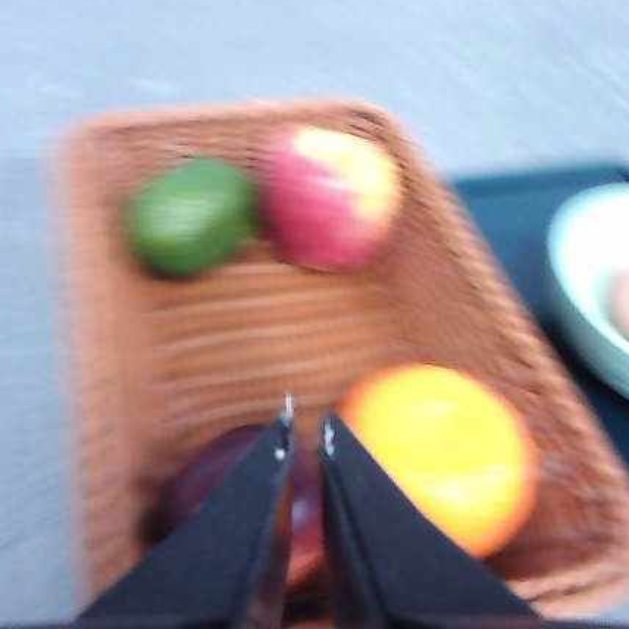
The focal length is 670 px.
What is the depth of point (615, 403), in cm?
35.6
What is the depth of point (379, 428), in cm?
25.7
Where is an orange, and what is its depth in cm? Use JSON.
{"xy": [456, 446], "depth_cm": 24.7}
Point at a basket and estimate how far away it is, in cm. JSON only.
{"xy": [178, 360], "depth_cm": 33.3}
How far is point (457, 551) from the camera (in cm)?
8.1
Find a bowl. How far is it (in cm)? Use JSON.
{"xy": [612, 228], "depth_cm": 38.0}
